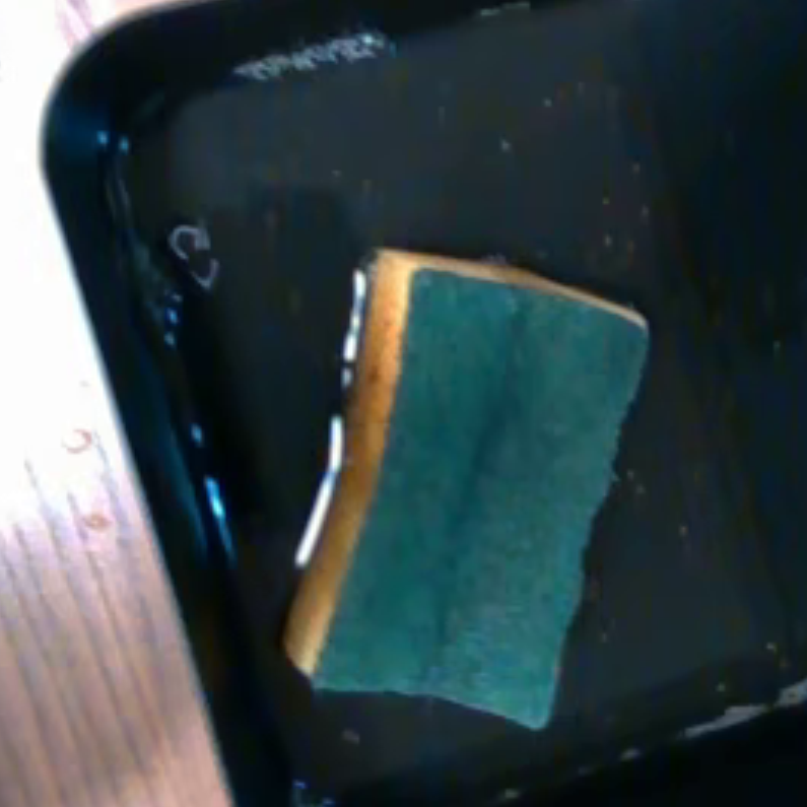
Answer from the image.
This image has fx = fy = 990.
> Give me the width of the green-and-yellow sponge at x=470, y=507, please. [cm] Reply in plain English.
The span of the green-and-yellow sponge at x=470, y=507 from edge to edge is 5.2cm.
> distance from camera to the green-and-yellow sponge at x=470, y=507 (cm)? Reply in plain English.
The depth of the green-and-yellow sponge at x=470, y=507 is 20.1cm.
